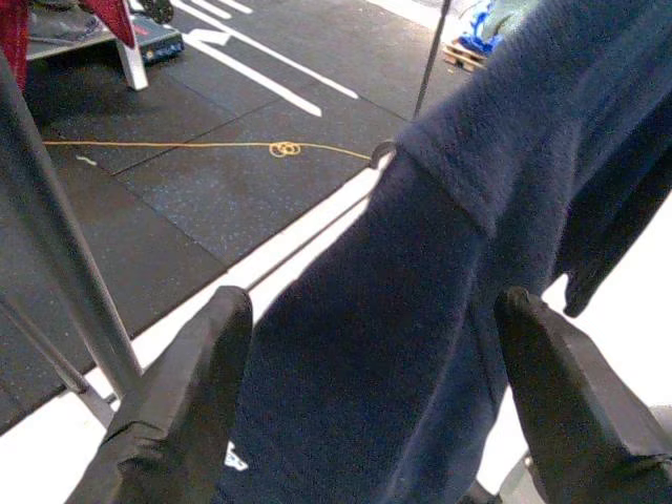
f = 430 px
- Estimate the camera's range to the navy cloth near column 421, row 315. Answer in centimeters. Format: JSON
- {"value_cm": 10}
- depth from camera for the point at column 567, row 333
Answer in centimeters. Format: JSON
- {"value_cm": 8}
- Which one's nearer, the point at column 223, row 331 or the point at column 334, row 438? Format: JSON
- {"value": "point at column 223, row 331"}
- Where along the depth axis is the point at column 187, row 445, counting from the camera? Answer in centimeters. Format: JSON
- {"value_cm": 7}
